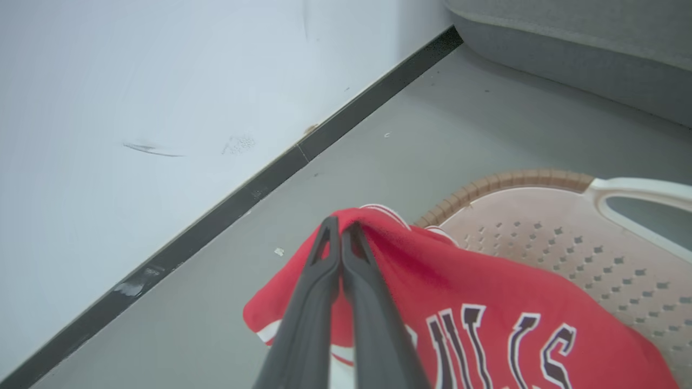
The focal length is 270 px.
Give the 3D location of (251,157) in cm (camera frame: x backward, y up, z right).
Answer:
(-40.0, 4.3, -14.5)

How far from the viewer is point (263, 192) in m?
0.444

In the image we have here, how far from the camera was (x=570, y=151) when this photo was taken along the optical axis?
1.077 ft

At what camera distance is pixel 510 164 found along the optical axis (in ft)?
1.134

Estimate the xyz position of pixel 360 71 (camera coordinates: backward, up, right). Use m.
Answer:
(-0.424, 0.183, 0.022)

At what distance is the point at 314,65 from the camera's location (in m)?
0.374

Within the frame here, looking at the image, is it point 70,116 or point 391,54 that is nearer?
point 70,116

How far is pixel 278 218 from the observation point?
419mm

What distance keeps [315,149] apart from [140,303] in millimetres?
381

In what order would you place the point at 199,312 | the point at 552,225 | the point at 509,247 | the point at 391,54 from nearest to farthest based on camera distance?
the point at 552,225, the point at 509,247, the point at 199,312, the point at 391,54

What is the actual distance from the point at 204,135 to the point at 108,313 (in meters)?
0.342

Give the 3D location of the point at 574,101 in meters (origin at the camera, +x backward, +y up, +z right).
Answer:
(-0.364, 0.119, 0.323)

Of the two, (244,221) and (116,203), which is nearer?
(116,203)

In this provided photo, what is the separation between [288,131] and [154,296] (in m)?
0.343

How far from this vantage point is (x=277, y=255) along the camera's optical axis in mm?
381

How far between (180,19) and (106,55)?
80 mm

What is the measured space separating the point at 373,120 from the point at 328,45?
15.1 centimetres

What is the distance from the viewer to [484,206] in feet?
0.572

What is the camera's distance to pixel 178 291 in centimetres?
40.2

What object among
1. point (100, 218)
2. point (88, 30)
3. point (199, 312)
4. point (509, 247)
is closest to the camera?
point (509, 247)

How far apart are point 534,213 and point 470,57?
1.382 ft

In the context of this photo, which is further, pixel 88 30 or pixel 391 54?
pixel 391 54

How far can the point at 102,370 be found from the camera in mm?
360
